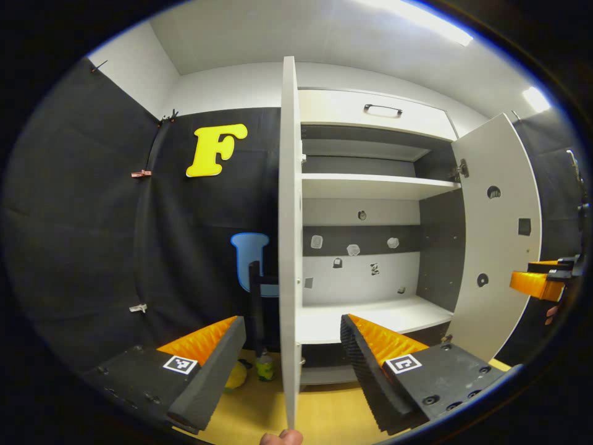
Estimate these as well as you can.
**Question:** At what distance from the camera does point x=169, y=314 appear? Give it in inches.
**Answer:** 28.8 inches or so.

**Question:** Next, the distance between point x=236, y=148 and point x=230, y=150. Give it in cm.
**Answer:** Just about 2.8 centimetres.

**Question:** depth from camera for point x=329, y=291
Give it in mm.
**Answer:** Somewhere near 714 millimetres.

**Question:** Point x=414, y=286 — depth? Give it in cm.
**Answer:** 70.0 centimetres, roughly.

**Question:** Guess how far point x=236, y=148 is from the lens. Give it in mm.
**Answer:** That's 826 millimetres.

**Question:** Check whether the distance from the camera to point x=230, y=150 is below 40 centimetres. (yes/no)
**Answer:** No.

